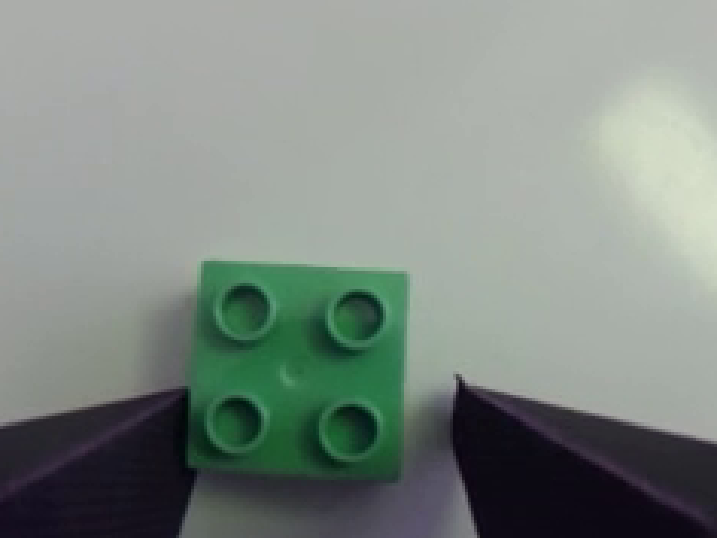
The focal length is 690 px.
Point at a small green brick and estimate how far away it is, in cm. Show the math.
Pixel: (299, 323)
Edge pixels: (192, 365), (401, 377)
Apparent size = √((401 − 192)² + (377 − 365)²) = 209 px
Real size ≈ 3.0 cm
Depth = focal length × real size / apparent size = 690 × 3.0 / 209 = 9.9 cm
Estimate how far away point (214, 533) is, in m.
0.105
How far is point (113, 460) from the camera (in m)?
0.085
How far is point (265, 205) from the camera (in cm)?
11.8
